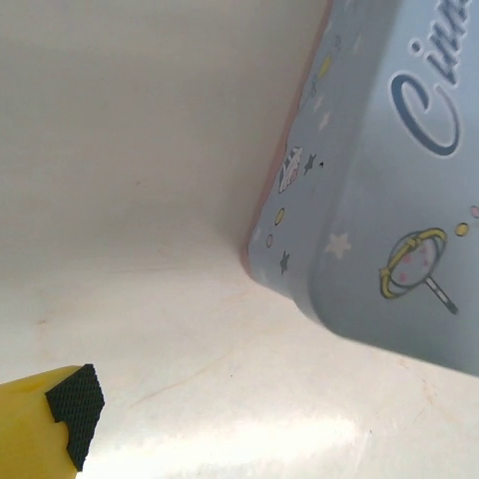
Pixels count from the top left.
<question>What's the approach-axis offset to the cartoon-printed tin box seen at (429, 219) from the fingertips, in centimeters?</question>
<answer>It's 2.1cm.</answer>
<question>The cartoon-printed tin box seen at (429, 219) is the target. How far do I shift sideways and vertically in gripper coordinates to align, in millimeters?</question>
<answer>Shift 34mm to the right and 33mm up.</answer>
